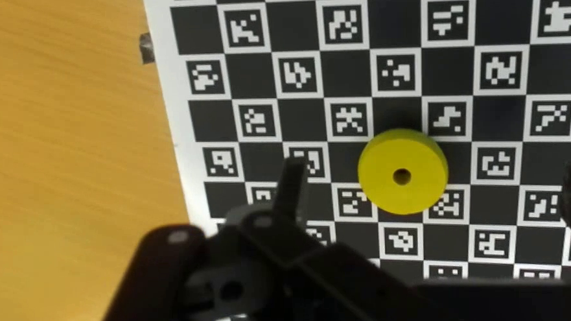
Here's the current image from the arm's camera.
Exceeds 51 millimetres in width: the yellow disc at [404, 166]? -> No
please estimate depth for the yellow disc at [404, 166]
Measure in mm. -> About 190 millimetres
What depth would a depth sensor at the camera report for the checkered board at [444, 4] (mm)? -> About 175 millimetres
